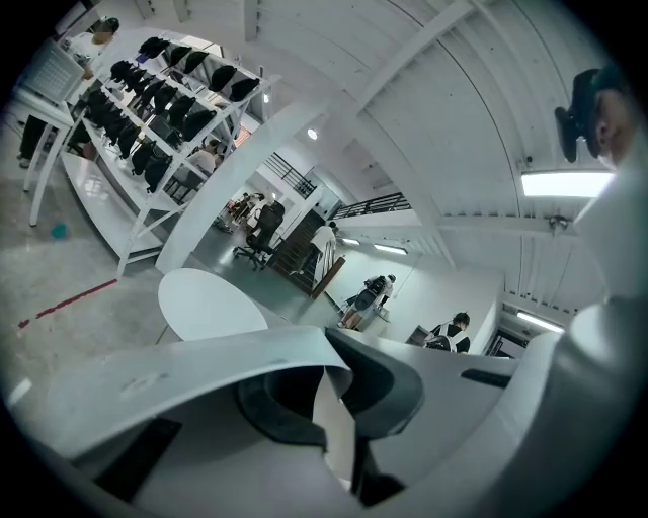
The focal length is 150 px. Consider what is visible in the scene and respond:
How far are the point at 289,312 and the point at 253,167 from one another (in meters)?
1.833

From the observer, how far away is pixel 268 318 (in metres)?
1.606

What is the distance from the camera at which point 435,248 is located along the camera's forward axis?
2930 mm

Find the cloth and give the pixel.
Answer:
(193, 380)

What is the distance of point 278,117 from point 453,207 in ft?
8.300

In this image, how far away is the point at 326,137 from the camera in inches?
236.72

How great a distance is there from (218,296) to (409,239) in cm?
388.2

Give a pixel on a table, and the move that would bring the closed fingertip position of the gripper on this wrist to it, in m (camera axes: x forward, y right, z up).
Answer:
(208, 301), offset (0.422, -0.478, -0.130)

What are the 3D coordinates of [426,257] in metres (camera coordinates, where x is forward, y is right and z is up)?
(3.344, 2.536, -0.006)

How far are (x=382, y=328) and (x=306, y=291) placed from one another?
191.4 centimetres

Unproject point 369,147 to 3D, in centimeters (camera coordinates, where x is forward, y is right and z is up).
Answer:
(169.0, 59.4, 142.1)

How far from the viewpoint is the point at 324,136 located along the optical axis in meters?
5.988

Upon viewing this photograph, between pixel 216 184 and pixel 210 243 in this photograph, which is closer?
pixel 216 184

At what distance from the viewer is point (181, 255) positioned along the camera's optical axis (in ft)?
4.108

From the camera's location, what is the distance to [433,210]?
204.0cm

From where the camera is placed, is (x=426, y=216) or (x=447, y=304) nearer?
(x=426, y=216)

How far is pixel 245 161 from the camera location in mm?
1234

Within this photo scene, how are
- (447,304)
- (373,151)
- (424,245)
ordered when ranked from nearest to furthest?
(373,151) < (447,304) < (424,245)

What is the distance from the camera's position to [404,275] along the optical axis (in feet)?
11.760
